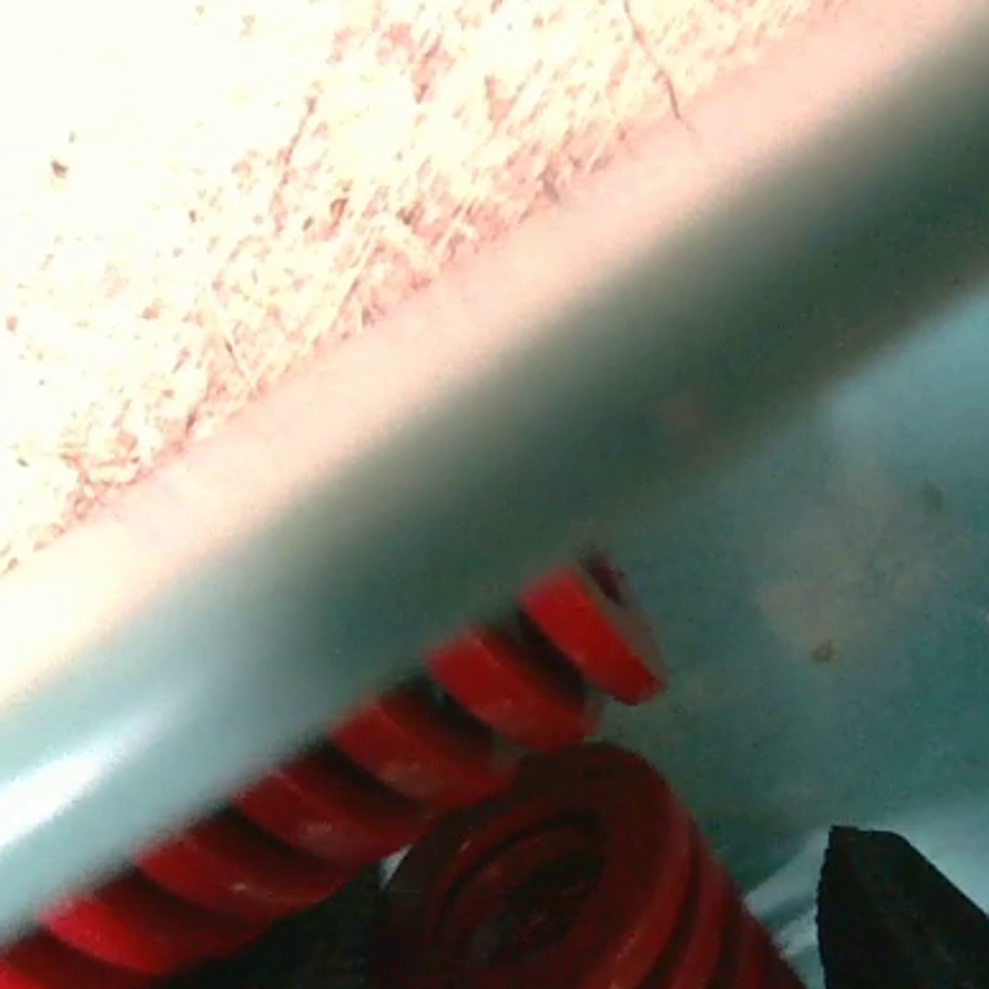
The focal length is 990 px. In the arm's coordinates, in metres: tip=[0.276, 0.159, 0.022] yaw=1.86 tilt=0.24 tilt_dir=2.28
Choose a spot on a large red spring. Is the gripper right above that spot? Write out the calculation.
Large red spring: pixel (513, 686)
Going straight down, the gripper lands at: (585, 890)
Gap right in the image ≈ -0.008 m
Gap up in the image ≈ 0.030 m
Image right, in the arm's axes = (cos(yaw), sin(yaw)) = (cos(1.86), sin(1.86)) = (-0.285, 0.958)
Image up, in the arm's axes = (-sin(yaw), cos(yaw)) = (-0.958, -0.285)
Move = gap right × image right + gap up × image up = -0.008 × (-0.285, 0.958) + 0.030 × (-0.958, -0.285) = (-0.026, -0.016) m
Target = tip + move = (0.276, 0.159) + (-0.026, -0.016) = (0.250, 0.143) m
Distance to move = √((-0.026)² + (-0.016)²) = 0.031 m
Lined up (within 0.02 m)? 0.031 ≥ 0.02, so no
